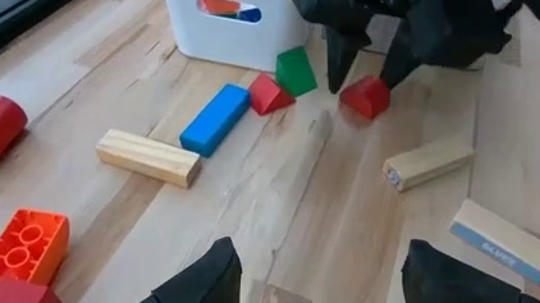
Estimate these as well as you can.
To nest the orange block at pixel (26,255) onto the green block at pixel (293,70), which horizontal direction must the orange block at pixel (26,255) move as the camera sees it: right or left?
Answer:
right
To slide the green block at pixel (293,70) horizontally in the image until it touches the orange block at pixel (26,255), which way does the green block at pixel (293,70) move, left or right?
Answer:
left
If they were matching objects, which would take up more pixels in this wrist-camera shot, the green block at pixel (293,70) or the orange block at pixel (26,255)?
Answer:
the orange block
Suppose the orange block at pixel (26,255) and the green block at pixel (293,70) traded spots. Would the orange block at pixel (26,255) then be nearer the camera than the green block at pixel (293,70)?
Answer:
no
